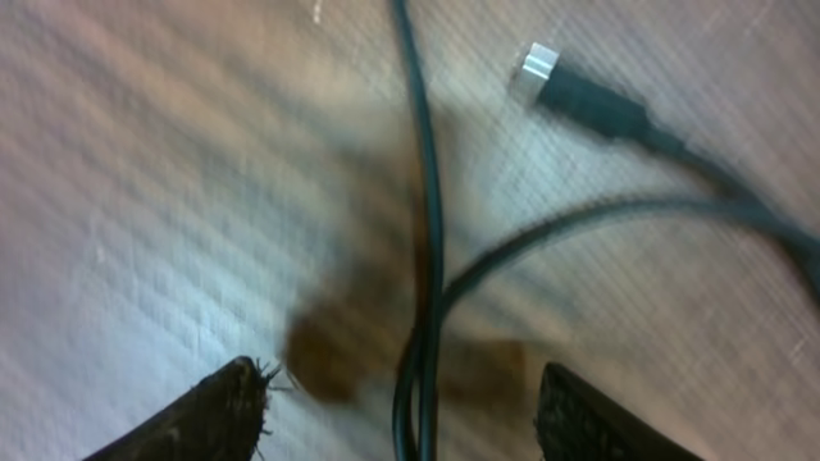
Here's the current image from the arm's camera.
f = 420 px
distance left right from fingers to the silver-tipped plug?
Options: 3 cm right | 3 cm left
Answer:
3 cm right
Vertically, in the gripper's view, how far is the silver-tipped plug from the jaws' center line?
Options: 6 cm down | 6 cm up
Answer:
6 cm up
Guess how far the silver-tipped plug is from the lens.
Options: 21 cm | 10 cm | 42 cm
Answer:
10 cm
